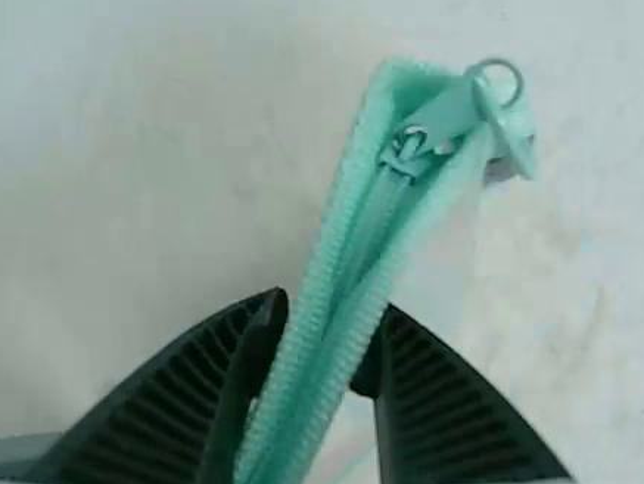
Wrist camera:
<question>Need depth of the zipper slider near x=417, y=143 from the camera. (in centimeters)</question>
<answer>Measured from the camera, the zipper slider near x=417, y=143 is 14.0 cm away.</answer>
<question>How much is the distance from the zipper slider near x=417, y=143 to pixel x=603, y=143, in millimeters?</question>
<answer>The distance separating the zipper slider near x=417, y=143 and pixel x=603, y=143 is roughly 208 mm.</answer>
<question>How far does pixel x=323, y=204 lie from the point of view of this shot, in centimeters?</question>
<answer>Along the camera's viewing axis, pixel x=323, y=204 is 33.4 cm out.</answer>
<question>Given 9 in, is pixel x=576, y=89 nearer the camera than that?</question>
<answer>No</answer>
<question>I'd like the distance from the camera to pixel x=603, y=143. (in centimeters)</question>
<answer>Pixel x=603, y=143 is at a depth of 31.2 cm.</answer>
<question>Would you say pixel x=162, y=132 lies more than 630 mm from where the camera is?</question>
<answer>No</answer>
